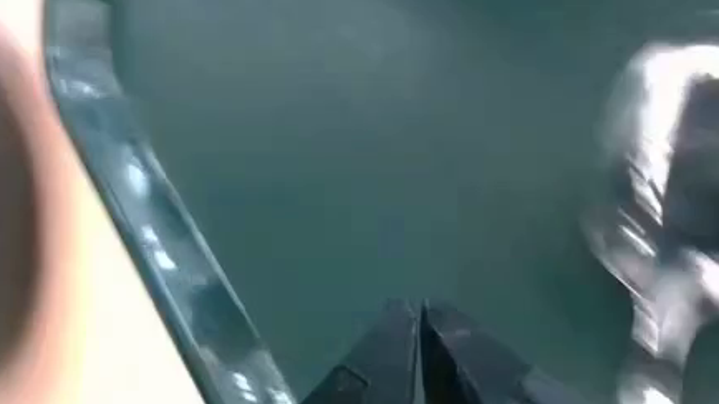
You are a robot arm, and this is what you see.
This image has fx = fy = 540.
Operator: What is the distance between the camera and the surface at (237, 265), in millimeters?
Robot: The camera is 218 mm from the surface at (237, 265).
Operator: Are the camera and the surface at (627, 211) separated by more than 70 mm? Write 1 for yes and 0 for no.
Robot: 1
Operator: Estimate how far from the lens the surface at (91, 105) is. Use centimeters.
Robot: Approximately 25.8 cm.
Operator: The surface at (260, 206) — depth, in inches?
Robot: Roughly 8.3 in from the viewpoint.
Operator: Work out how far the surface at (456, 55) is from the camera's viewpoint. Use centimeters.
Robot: 16.5 cm or so.
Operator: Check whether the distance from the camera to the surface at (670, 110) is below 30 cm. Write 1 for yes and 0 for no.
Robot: 1
